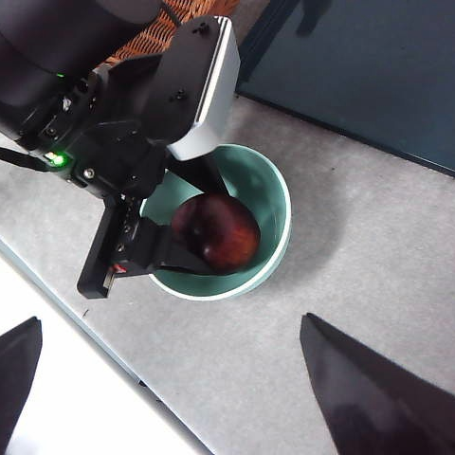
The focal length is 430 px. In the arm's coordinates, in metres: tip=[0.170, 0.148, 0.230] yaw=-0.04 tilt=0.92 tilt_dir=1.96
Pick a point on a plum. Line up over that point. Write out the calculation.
Plum: pixel (216, 232)
Where the gripper would land: (318, 386)
Gap right in the image: about -0.043 m
Gap up in the image: about 0.095 m
Image right, in the arm's axes = (cos(yaw), sin(yaw)) = (cos(-0.04), sin(-0.04)) = (0.999, -0.040)
Image up, in the arm's axes = (-sin(yaw), cos(yaw)) = (0.040, 0.999)
Move = gap right * image right + gap up * image up = -0.043 * (0.999, -0.040) + 0.095 * (0.040, 0.999) = (-0.039, 0.097) m
Target = tip + move = (0.170, 0.148) + (-0.039, 0.097) = (0.131, 0.245) m
Length of the move = sqrt((-0.039)^2 + 0.097^2) = 0.105 m
Lined up before the move (within 0.02 m)? 0.105 >= 0.02, so no
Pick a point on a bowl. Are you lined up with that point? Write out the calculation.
Bowl: pixel (276, 194)
Where the gripper would land: (318, 386)
Gap right in the image: about -0.003 m
Gap up in the image: about 0.124 m
Image right, in the arm's axes = (cos(yaw), sin(yaw)) = (cos(-0.04), sin(-0.04)) = (0.999, -0.040)
Image up, in the arm's axes = (-sin(yaw), cos(yaw)) = (0.040, 0.999)
Move = gap right * image right + gap up * image up = -0.003 * (0.999, -0.040) + 0.124 * (0.040, 0.999) = (0.002, 0.124) m
Target = tip + move = (0.170, 0.148) + (0.002, 0.124) = (0.172, 0.272) m
Length of the move = sqrt(0.002^2 + 0.124^2) = 0.124 m
Lined up (within 0.02 m)? 0.124 >= 0.02, so no
